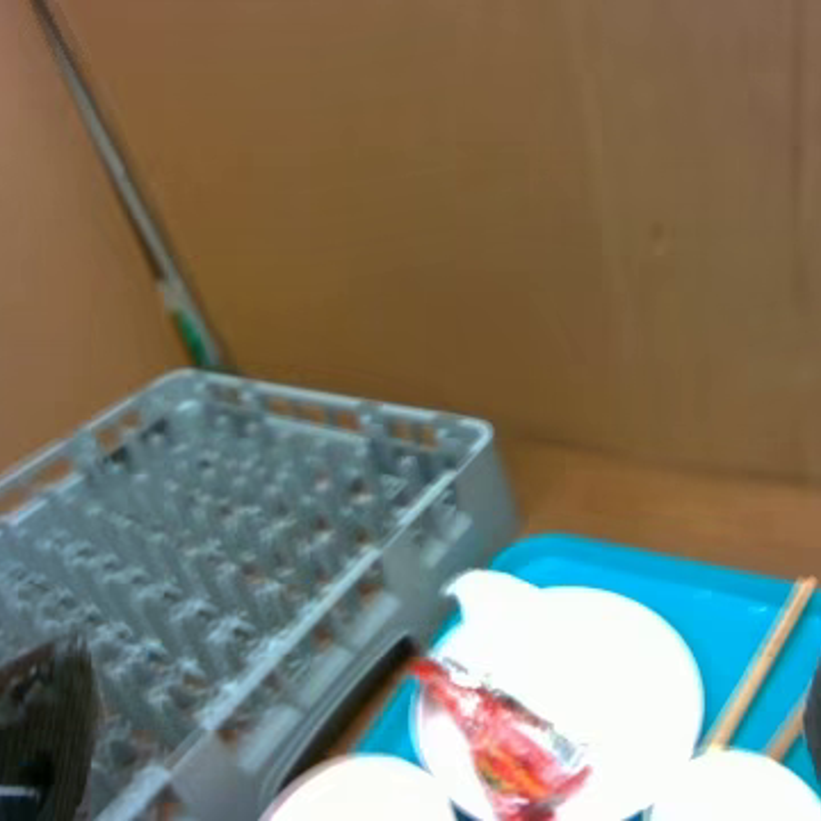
**Question:** What is the projected distance from the fingertips to the white plate at column 361, row 787 along the approach direction? Roughly is fine.
**Answer:** 0.23m

**Question:** What is the distance that the fingertips are from the chopstick at column 783, row 733? Roughly is fine.
**Answer:** 0.43m

**Question:** Should the TCP slide left or right to align with the white plate at column 361, row 787?
**Answer:** Left

